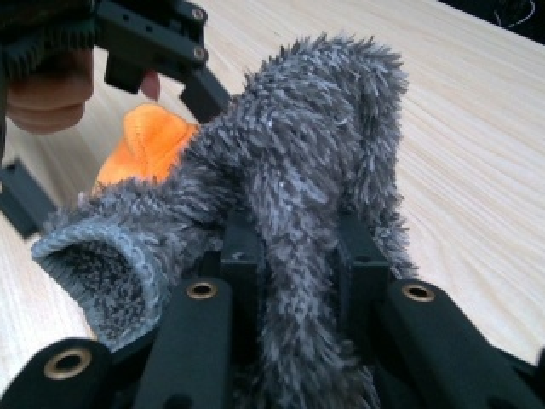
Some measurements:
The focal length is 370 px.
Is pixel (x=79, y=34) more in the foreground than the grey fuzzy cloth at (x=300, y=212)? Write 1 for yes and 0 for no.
0
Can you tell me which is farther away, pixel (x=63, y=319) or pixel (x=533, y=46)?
pixel (x=533, y=46)
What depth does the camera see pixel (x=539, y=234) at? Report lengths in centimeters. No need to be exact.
about 25 cm
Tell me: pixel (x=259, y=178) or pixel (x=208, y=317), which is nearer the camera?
pixel (x=208, y=317)
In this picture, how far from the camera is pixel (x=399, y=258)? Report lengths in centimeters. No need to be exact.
about 10 cm
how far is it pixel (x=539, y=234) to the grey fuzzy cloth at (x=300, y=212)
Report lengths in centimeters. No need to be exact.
about 24 cm
